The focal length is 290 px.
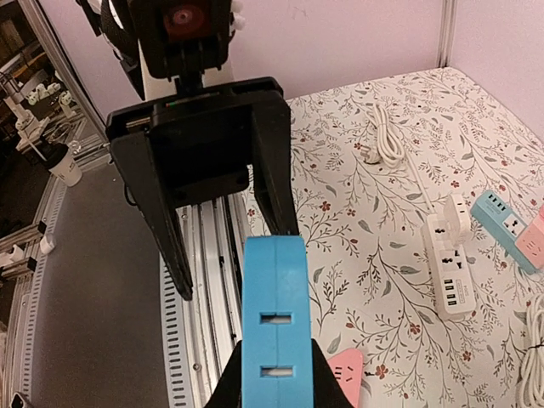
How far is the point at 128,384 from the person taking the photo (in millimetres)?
347

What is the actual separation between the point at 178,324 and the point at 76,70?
0.63m

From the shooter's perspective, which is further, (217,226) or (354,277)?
(217,226)

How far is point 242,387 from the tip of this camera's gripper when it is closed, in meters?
0.04

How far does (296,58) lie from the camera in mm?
682

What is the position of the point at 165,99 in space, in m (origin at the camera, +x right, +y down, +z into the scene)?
(-0.058, -0.056, 0.143)

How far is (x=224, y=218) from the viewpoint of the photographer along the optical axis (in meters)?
0.51

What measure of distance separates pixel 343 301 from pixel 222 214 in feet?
0.86

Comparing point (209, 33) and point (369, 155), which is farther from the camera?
point (369, 155)

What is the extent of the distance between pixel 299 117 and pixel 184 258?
586 millimetres

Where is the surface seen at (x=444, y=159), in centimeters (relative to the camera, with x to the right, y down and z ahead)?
(33.7, -8.5, 49.8)

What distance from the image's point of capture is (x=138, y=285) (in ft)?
1.49

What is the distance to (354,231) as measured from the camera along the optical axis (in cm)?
44.6

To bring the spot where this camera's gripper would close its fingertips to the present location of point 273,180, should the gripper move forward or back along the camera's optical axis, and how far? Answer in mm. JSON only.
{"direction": "forward", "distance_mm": 34}

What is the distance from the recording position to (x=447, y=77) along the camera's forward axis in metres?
0.67

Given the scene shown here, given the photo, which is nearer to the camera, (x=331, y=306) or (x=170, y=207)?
(x=170, y=207)

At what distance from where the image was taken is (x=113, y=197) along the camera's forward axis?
611 millimetres

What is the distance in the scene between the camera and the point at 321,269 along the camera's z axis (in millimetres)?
419

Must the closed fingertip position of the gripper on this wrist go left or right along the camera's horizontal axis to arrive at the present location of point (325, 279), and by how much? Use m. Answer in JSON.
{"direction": "right", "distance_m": 0.075}

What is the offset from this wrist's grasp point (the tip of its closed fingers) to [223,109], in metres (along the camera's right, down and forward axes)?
(-0.026, -0.099, 0.044)

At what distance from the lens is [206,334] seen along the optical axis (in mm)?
386

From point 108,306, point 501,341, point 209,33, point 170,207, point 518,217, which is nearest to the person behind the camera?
point 209,33

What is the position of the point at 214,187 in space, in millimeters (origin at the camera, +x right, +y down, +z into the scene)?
(-36, -9, 178)

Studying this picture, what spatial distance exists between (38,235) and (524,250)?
1.02 m

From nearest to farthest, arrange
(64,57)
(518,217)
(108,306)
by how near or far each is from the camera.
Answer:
(518,217), (108,306), (64,57)

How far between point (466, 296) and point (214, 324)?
1.173ft

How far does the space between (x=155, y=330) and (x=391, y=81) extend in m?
0.78
